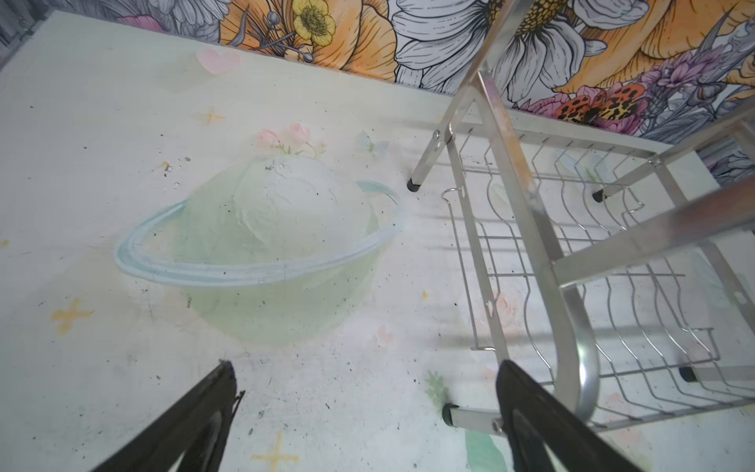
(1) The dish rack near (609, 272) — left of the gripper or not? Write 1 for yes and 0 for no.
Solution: 0
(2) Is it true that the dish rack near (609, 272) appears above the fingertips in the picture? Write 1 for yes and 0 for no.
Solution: 1.
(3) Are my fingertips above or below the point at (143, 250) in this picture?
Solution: Below.
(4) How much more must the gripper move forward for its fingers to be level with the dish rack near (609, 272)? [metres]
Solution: About 0.030 metres.
